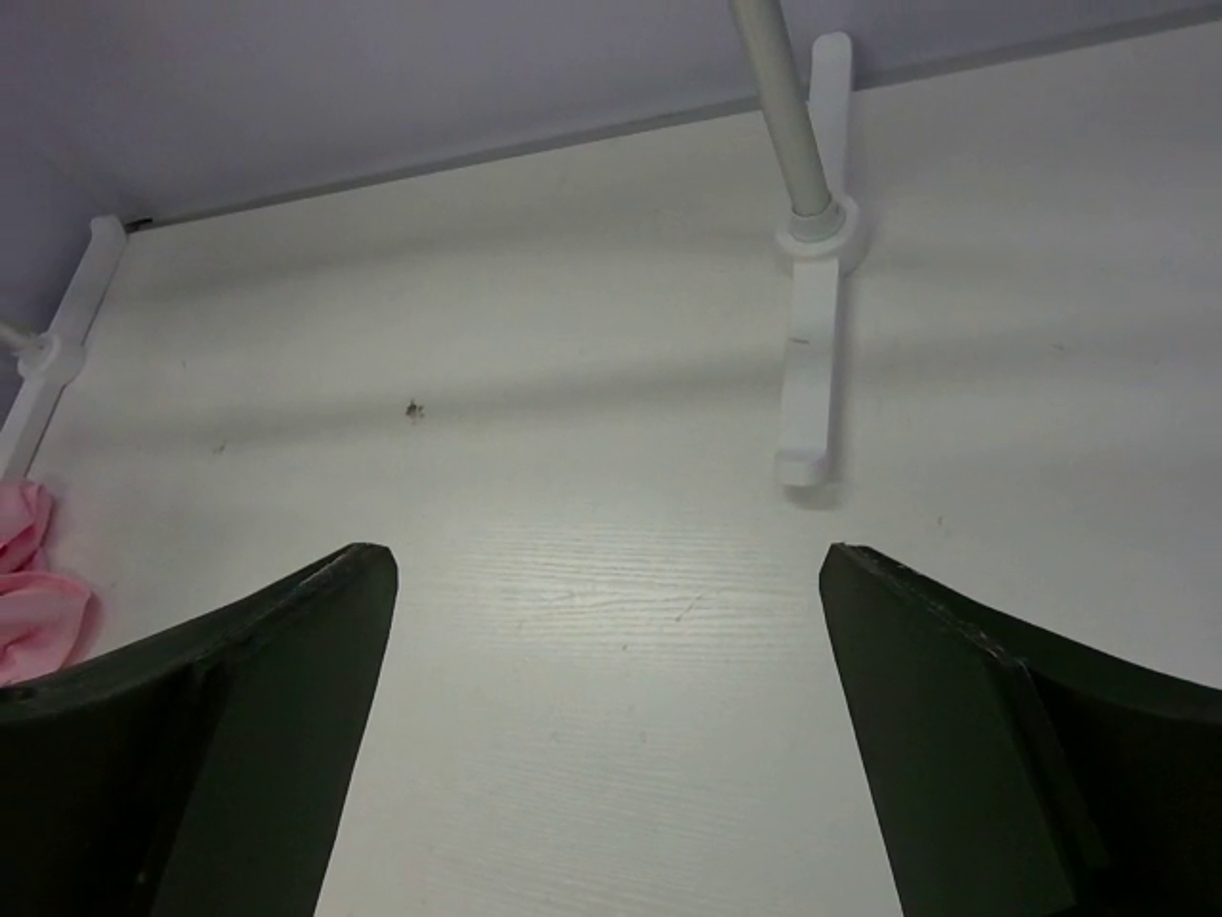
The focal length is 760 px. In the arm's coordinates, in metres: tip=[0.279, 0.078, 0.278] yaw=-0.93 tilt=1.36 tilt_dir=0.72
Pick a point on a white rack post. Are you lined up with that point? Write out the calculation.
White rack post: at (825, 237)
Going straight down, the gripper lands at: (803, 740)
Error right in the picture ≈ 0.053 m
Error up in the picture ≈ 0.299 m
Picture right, in the arm's axes = (cos(yaw), sin(yaw)) = (cos(-0.93), sin(-0.93)) = (0.598, -0.802)
Picture up, in the arm's axes = (-sin(yaw), cos(yaw)) = (0.802, 0.598)
Move = error right · picture right + error up · picture up = 0.053 · (0.598, -0.802) + 0.299 · (0.802, 0.598) = (0.271, 0.136) m
Target = tip + move = (0.279, 0.078) + (0.271, 0.136) = (0.550, 0.214) m
Distance to move = √(0.271² + 0.136²) = 0.303 m
Lined up (within 0.02 m)? 0.303 ≥ 0.02, so no
